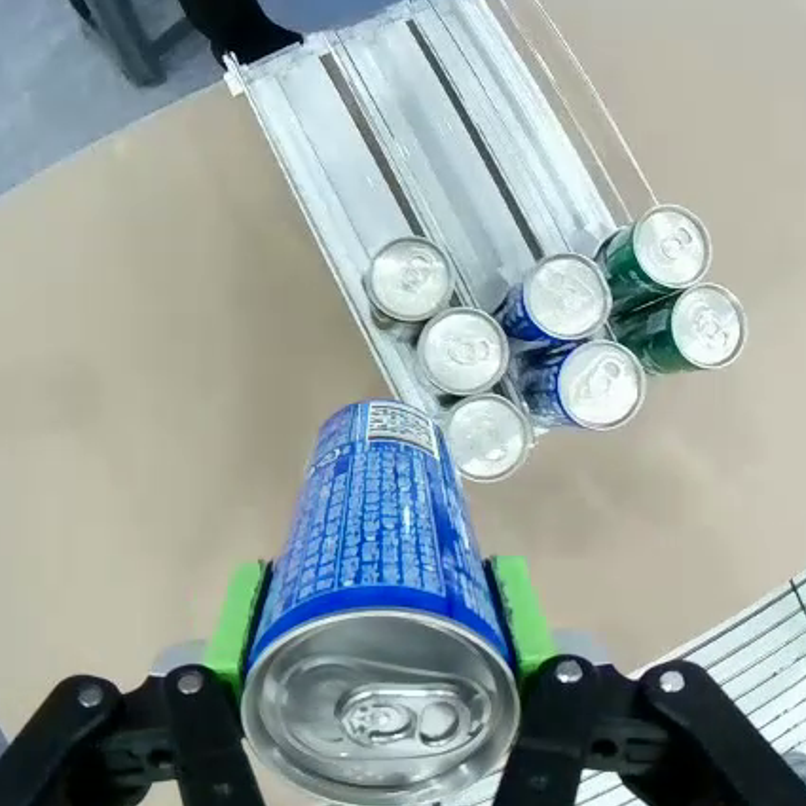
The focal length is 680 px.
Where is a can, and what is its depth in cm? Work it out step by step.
Pixel: (378, 545)
Edges: (262, 599), (495, 605)
Apparent span = √((495 - 262)² + (605 - 599)²) = 233 px
Physical span ≈ 4.6 cm
Depth = focal length × physical span / apparent span = 680 × 4.6 / 233 = 13.4 cm
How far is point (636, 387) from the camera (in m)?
0.38
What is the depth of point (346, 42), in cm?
53.0
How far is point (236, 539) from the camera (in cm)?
51.8
